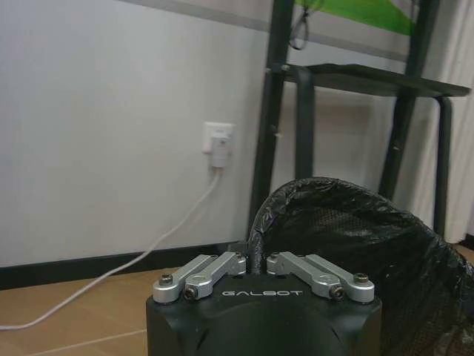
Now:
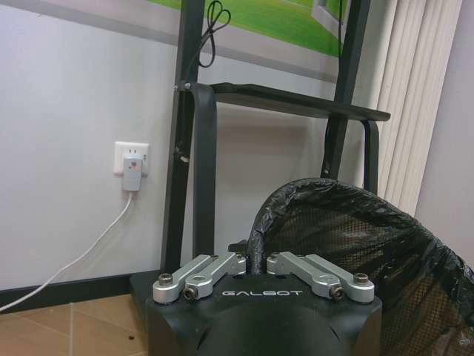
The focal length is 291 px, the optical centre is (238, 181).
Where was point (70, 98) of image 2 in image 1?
[171, 83]
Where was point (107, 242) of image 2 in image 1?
[196, 214]
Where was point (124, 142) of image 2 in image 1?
[213, 123]
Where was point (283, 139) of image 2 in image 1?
[350, 118]
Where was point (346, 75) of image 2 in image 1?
[418, 52]
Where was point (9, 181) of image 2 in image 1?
[122, 159]
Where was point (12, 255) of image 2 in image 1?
[122, 224]
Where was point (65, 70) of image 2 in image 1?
[167, 58]
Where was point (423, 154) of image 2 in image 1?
out of view
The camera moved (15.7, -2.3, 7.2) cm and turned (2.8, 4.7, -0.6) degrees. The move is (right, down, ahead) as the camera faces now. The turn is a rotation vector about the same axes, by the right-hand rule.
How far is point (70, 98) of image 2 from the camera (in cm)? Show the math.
Same point in image 1: (171, 83)
Lens distortion: small
Without the rotation = (171, 83) rotated by (-2.8, -4.7, 0.6) degrees = (148, 96)
Shift in x = 148 - 70 = 78 px
Pixels from centre = 148 - 238 = -90 px
Depth = (focal length * move right - pixels from centre * move ahead) / shift = (291 * 15.7 - (-90) * 7.2) / 78 = (4568.7 - (-648)) / 78 = 5216.7 / 78 = 66.9 cm
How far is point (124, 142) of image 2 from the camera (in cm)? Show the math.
Same point in image 1: (213, 123)
Lens distortion: small
Without the rotation = (213, 123) rotated by (-2.8, -4.7, 0.6) degrees = (190, 137)
Shift in x = 190 - 124 = 66 px
Pixels from centre = 190 - 238 = -48 px
Depth = (focal length * move right - pixels from centre * move ahead) / shift = (291 * 15.7 - (-48) * 7.2) / 66 = (4568.7 - (-345.6)) / 66 = 4914.3 / 66 = 74.5 cm
